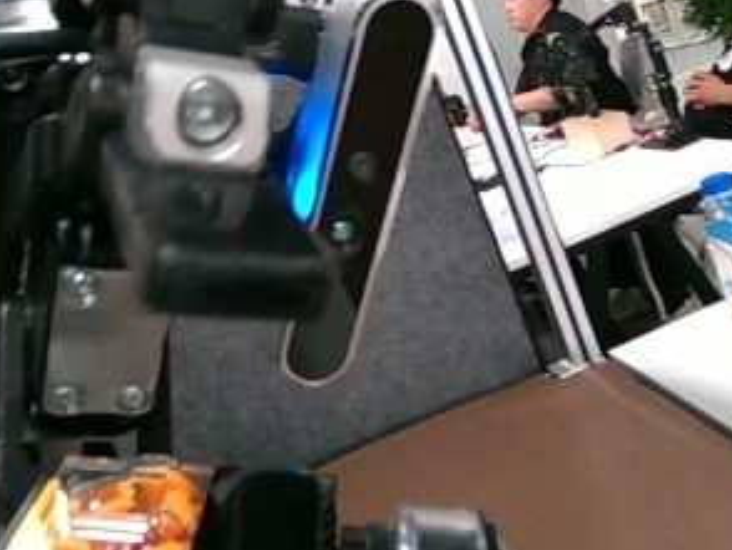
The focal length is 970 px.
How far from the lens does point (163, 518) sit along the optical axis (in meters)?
0.13

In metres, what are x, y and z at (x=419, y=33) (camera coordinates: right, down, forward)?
(0.010, -0.046, 0.183)

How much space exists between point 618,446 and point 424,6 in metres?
0.98

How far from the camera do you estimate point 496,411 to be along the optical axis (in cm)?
130.5

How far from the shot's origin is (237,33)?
14.1 centimetres

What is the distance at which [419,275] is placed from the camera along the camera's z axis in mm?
1358

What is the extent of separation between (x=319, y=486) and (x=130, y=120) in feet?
0.20

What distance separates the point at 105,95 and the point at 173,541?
6.5cm

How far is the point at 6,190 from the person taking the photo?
19.9 centimetres

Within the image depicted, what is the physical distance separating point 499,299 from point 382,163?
1206 millimetres

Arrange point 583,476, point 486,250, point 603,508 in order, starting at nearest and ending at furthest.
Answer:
point 603,508, point 583,476, point 486,250

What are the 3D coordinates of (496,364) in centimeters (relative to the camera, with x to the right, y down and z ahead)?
(18.7, 12.8, 139.4)

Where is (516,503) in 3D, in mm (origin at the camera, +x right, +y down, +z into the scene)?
(164, 250, 1065)

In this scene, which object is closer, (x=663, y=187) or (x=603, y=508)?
(x=603, y=508)

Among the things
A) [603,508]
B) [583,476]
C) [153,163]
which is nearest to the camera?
[153,163]

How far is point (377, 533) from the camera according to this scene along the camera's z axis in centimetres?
13.3

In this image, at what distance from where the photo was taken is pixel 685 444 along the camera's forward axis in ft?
3.44

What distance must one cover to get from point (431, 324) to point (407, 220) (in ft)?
0.50

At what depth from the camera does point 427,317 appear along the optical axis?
136.8 cm

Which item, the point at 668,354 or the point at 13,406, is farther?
the point at 668,354

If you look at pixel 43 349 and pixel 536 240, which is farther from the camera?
pixel 536 240

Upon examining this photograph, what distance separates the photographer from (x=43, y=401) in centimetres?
20.3

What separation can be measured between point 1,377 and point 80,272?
36 mm
